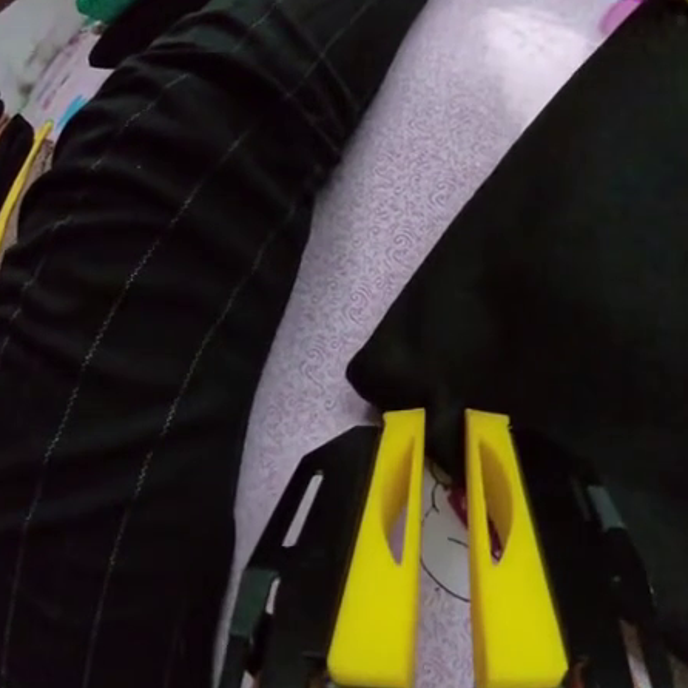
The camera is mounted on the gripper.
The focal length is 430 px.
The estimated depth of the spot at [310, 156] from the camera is 0.247 metres.
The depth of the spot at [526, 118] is 0.256 metres.
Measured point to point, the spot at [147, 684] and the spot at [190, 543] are 0.087 metres apart.
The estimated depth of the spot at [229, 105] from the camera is 0.211 metres.
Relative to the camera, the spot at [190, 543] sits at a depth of 0.213 metres.
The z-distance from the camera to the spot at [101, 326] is 0.188 metres.
